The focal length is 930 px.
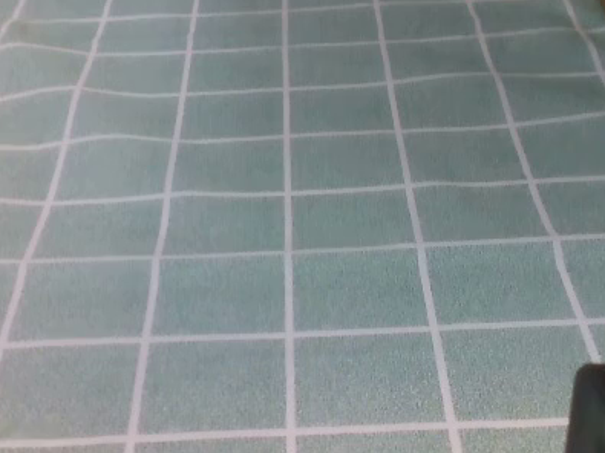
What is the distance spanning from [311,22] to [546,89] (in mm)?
131

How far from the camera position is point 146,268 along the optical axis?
0.340m

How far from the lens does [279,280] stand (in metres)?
0.329

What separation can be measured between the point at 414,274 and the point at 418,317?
0.021 meters

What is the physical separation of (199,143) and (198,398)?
0.471ft

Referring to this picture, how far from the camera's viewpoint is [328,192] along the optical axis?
36.7 centimetres

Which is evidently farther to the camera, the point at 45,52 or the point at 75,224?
the point at 45,52

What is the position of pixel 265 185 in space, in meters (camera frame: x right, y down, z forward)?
(-0.015, -0.016, 0.374)

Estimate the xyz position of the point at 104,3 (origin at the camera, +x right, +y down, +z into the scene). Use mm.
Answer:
(-109, -123, 517)

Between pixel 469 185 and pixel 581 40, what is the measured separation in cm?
12.8

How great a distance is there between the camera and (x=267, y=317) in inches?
12.41

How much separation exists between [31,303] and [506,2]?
29.0cm

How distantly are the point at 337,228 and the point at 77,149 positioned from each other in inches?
5.08

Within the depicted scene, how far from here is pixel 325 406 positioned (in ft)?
0.930

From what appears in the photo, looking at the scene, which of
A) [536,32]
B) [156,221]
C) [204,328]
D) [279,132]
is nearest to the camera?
[204,328]

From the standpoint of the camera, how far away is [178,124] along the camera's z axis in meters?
0.415

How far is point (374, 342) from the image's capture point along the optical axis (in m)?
0.303

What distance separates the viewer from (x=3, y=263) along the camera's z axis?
348 millimetres

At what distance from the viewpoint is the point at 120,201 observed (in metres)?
0.373

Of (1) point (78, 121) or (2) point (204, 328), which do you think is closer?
(2) point (204, 328)

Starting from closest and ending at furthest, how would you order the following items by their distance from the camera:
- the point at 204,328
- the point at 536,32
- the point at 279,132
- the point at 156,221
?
the point at 204,328 < the point at 156,221 < the point at 279,132 < the point at 536,32

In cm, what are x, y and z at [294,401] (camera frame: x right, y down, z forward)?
(-0.2, 5.4, 28.6)
